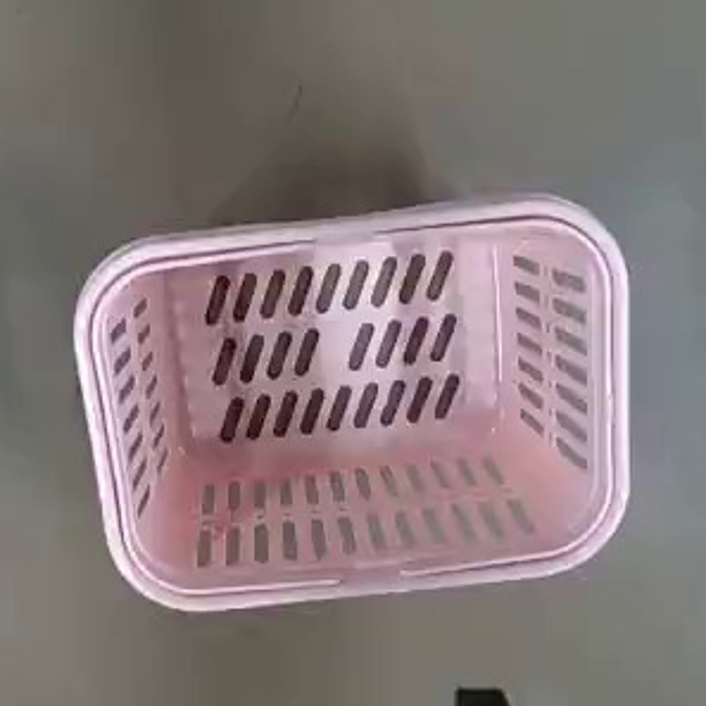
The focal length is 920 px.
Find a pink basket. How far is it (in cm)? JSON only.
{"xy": [369, 405], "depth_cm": 62.1}
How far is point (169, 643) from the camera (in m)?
0.671
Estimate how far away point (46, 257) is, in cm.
60.1
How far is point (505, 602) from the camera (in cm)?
65.8
